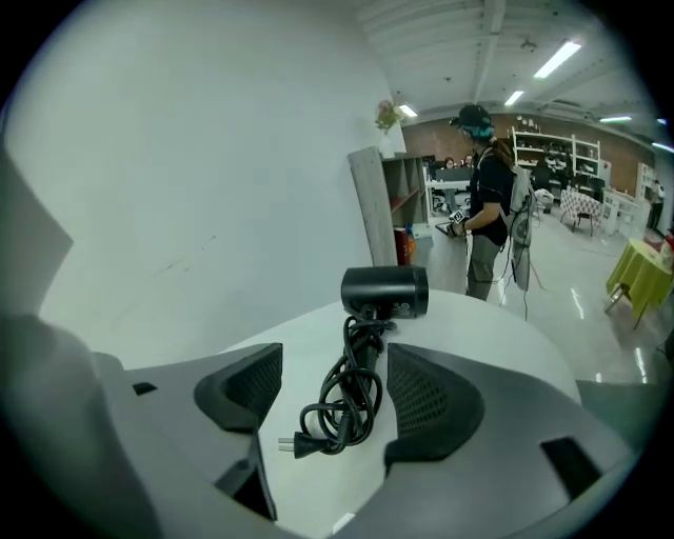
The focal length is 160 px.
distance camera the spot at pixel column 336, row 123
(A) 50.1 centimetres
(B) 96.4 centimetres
A

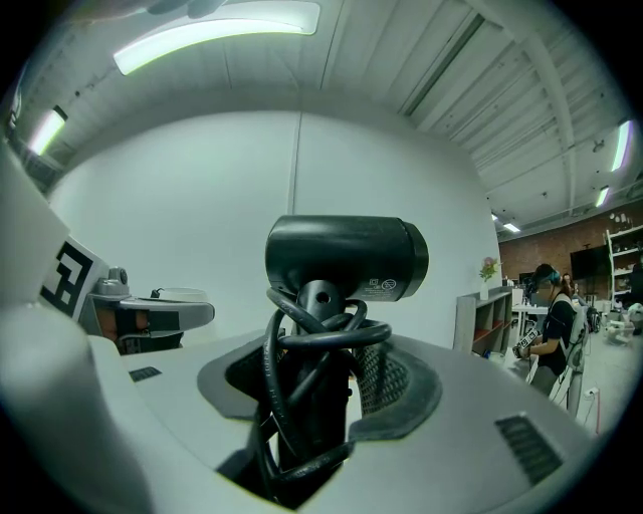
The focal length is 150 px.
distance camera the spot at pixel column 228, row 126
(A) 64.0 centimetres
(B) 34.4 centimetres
A

